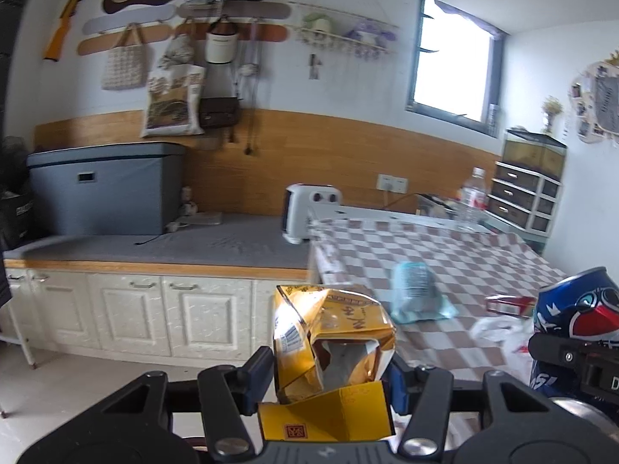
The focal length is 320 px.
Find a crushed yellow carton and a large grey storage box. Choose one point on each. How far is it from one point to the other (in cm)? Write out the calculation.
Crushed yellow carton: pixel (334, 338), depth ≈ 13.1 cm
Large grey storage box: pixel (108, 190), depth ≈ 108.0 cm
Difference across the image ≈ 100.6 cm
Depth difference = 108.0 - 13.1 = 94.9 cm
Straight-line distance = √(difference across the image² + depth difference²) = √(100.6² + 94.9²) = 138.3 cm
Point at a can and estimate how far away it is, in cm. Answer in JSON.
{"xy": [581, 307], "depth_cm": 14.7}
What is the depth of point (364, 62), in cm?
138.8
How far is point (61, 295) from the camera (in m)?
1.026
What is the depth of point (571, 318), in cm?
15.4
